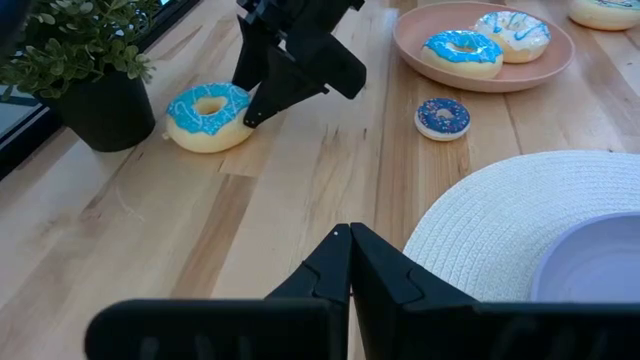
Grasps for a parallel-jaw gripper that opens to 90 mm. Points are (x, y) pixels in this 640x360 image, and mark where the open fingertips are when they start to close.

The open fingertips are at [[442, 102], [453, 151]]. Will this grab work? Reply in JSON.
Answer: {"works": true}

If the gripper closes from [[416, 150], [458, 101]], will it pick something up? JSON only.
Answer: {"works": true}

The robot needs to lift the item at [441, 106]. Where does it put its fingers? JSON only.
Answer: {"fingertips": [[403, 116], [479, 133]]}

